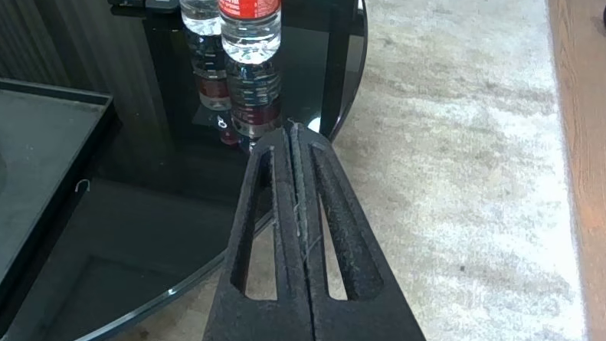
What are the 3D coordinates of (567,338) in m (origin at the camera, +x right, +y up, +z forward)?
(0.421, -0.270, 0.839)

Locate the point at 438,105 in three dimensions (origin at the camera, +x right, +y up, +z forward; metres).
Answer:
(0.297, 0.145, 1.133)

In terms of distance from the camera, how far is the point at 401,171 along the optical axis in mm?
1013

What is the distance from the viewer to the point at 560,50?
49.74 inches

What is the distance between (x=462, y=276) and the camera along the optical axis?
2.900ft

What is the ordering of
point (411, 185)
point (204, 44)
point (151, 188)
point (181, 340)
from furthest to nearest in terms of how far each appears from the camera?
point (411, 185), point (181, 340), point (204, 44), point (151, 188)

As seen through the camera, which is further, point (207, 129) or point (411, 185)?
point (411, 185)

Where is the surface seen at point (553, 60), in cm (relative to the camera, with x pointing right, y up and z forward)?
(59.5, 26.5, 124.2)

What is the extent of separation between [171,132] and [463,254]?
0.625 m

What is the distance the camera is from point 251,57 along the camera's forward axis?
524 millimetres

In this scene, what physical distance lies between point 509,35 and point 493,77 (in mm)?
176

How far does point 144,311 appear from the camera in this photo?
366 millimetres

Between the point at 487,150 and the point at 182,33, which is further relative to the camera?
the point at 487,150

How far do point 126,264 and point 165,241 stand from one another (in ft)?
0.117

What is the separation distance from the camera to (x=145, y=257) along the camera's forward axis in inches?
15.43

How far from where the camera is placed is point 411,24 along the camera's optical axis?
1.311 meters

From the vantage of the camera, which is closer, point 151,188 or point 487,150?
point 151,188

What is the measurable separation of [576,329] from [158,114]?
757mm

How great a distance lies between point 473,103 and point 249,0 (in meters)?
0.794

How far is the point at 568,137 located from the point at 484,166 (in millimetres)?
210

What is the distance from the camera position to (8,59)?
0.550 metres

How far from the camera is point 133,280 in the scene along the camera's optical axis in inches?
14.92

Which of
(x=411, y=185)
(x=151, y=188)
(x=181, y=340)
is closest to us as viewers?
(x=151, y=188)
